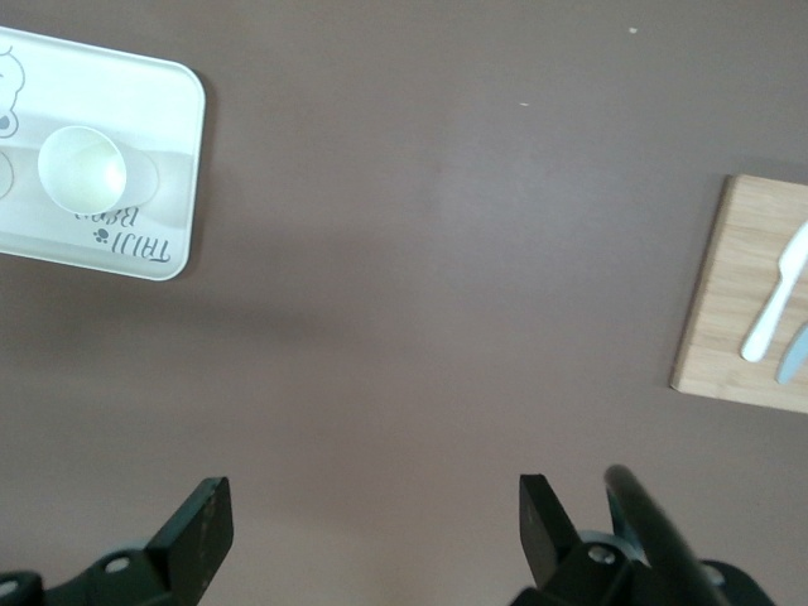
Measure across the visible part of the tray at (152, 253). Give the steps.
Actual span ≈ 22.4 cm
Opposite edges: (81, 267), (105, 49)
Apparent span = √((105 - 81)² + (267 - 49)²) = 219 px
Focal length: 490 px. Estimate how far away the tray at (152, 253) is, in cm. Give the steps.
Distance = focal length × actual span / apparent span = 490 × 22.4 / 219 = 50.1 cm
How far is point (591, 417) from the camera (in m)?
0.56
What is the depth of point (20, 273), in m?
0.53
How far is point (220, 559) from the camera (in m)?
0.14
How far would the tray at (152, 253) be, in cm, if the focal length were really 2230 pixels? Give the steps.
Distance = focal length × actual span / apparent span = 2230 × 22.4 / 219 = 228.1 cm
